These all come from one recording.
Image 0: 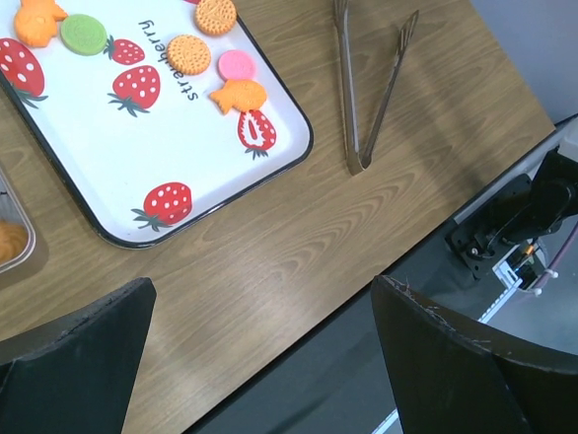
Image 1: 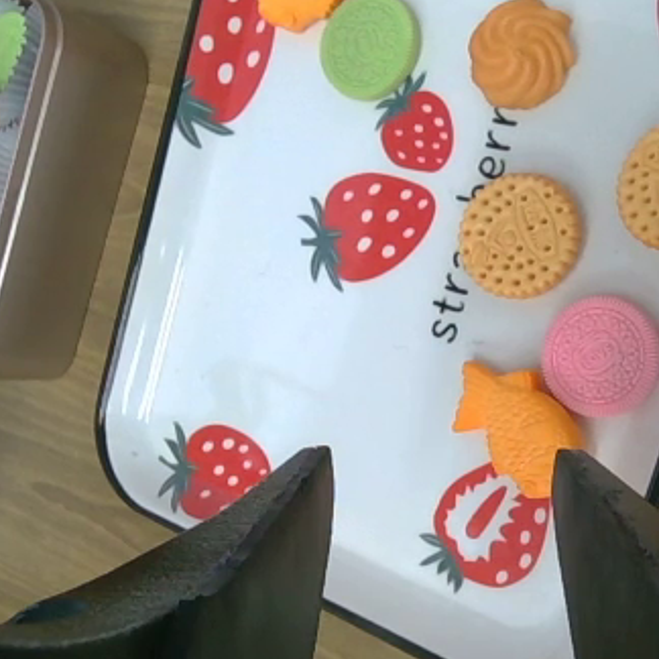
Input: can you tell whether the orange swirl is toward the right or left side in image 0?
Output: left
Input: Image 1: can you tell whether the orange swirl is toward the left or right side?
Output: right
